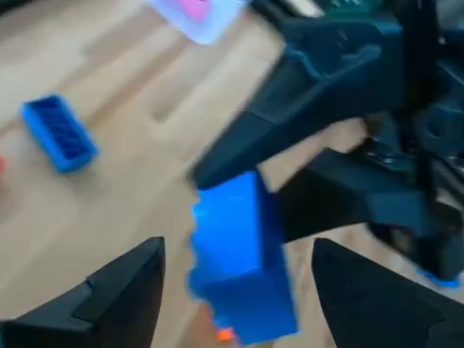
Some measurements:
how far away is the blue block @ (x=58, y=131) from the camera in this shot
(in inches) 11.6 inches
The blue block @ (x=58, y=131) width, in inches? 1.4 inches
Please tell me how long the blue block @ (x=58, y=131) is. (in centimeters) 6.7 centimeters
